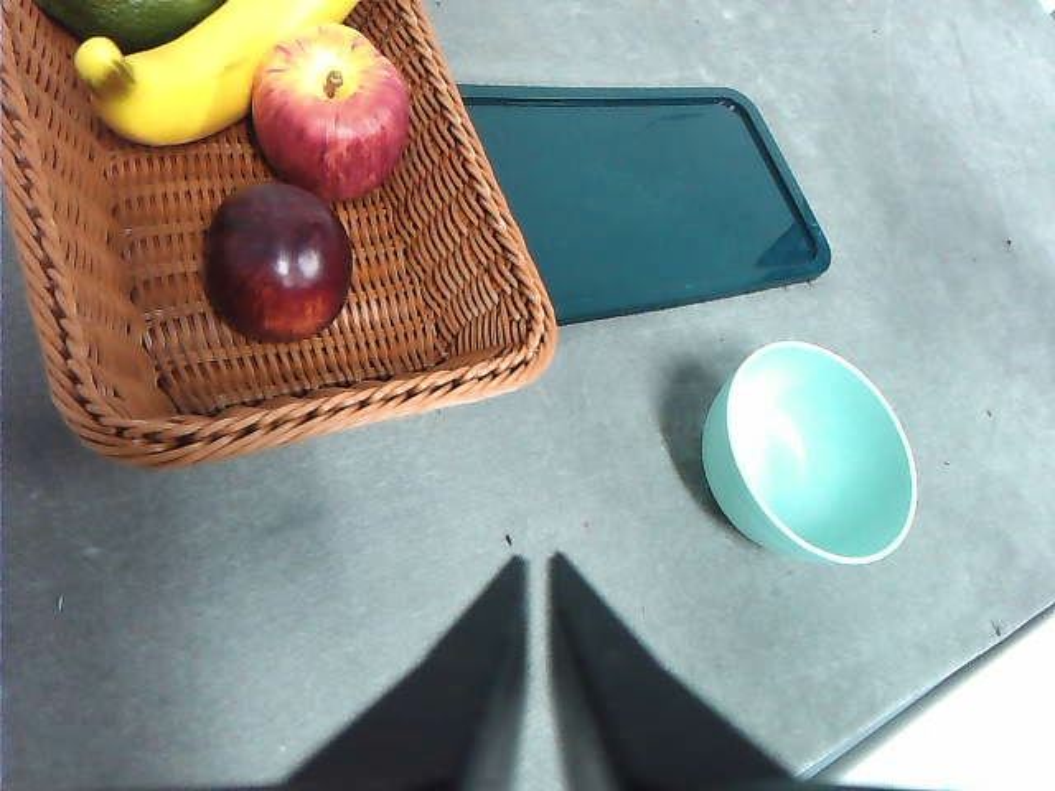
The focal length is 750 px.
**Estimate the camera's range to the woven wicker basket. Roughly is fine.**
approx. 36 cm

**Does a 10 cm opening suffice to grasp the plum across its width? Reply YES or NO.**
YES

**So how far away from us is the plum in this picture? Roughly is fine.**
approx. 29 cm

